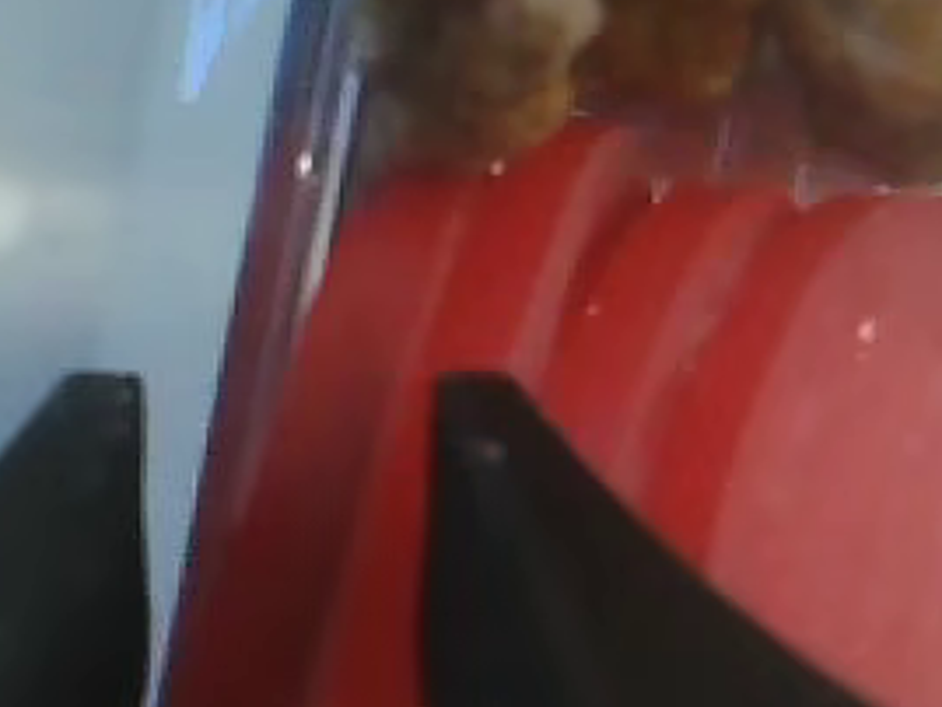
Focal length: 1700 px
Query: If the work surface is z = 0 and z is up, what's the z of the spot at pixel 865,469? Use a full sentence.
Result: The spot at pixel 865,469 is 3.2 cm above the work surface.
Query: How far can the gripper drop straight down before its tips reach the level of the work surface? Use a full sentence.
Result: The tool tip's height over the work surface is 6.5 cm.
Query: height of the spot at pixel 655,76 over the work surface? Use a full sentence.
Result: Relative to the work surface, the height of the spot at pixel 655,76 is 5.4 cm.
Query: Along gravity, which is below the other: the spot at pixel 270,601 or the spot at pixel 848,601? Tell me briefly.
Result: The one that's lower is the spot at pixel 848,601.
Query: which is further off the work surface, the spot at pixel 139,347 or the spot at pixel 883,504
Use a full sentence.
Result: Of the spot at pixel 139,347 and the spot at pixel 883,504, the spot at pixel 883,504 is higher.
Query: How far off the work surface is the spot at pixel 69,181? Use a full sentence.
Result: The spot at pixel 69,181 is 0.0 cm above the work surface.
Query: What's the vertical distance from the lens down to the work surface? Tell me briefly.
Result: The camera is 17.9 cm above the work surface.
